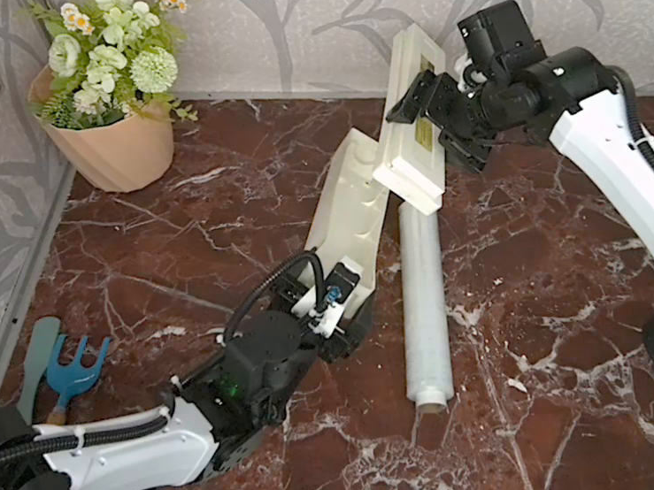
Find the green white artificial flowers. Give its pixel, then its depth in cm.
(114, 58), 88.3 cm
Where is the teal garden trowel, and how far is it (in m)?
(44, 336), 0.916 m
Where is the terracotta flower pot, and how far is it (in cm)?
(133, 151), 97.0 cm
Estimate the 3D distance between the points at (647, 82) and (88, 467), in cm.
114.5
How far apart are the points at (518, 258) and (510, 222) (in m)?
0.068
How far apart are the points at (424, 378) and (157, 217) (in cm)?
50.7
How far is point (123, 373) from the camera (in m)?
0.898
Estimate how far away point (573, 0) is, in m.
1.122
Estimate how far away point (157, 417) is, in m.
0.569
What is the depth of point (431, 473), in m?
0.815
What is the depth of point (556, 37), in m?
1.185
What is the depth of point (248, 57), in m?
1.211
